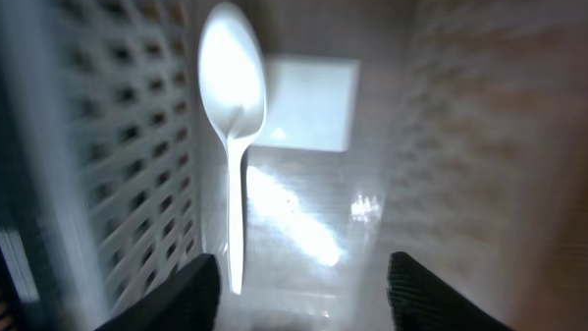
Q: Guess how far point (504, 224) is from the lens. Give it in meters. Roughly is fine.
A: 0.19 meters
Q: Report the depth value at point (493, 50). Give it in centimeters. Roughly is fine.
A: 15 centimeters
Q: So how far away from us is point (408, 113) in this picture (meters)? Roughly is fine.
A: 0.17 meters
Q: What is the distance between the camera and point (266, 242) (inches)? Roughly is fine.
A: 8 inches
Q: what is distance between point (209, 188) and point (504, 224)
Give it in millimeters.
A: 180 millimeters
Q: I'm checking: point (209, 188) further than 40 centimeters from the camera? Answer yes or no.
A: no
